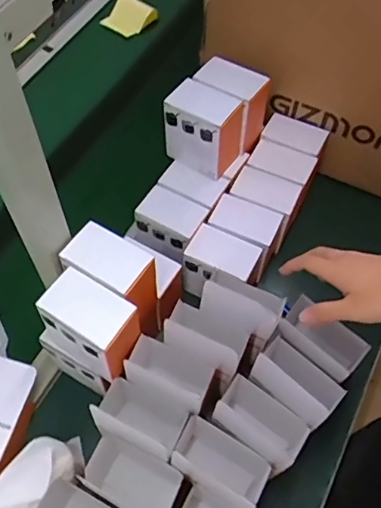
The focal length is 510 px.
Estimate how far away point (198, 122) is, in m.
0.735
